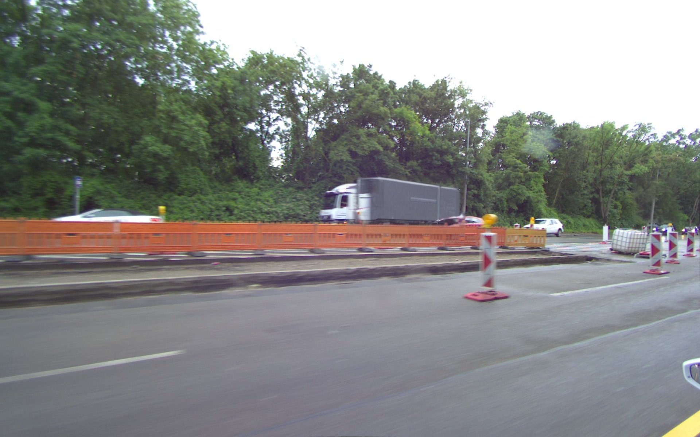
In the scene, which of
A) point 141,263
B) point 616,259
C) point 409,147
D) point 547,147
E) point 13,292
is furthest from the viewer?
point 547,147

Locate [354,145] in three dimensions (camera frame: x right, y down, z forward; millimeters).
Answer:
(194, -6632, 32800)

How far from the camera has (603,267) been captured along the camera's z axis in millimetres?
11895

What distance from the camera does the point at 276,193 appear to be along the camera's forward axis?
27.9 m

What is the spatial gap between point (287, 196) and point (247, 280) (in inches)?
769

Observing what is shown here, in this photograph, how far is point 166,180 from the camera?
2476 centimetres

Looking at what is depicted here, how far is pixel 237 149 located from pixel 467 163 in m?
22.0

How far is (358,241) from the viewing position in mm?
14939

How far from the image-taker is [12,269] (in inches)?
349

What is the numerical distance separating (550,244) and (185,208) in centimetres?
2249

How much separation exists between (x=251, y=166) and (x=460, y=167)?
18.3m

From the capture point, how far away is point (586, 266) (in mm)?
11825

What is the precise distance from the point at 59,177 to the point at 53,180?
1545 mm

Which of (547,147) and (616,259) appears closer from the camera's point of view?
(616,259)

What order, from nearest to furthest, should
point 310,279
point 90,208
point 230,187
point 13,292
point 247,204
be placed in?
point 13,292, point 310,279, point 90,208, point 247,204, point 230,187

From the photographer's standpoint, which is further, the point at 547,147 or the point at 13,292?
the point at 547,147

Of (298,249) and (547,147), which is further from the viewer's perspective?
(547,147)

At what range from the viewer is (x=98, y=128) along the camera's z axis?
24.7 meters

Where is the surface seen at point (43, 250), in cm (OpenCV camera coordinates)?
(-868, 80, 1007)

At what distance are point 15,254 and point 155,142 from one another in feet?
43.9

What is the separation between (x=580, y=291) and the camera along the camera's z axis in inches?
305

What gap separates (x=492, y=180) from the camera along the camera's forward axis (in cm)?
4207

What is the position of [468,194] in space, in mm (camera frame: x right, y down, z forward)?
(10893, -2429, 33669)
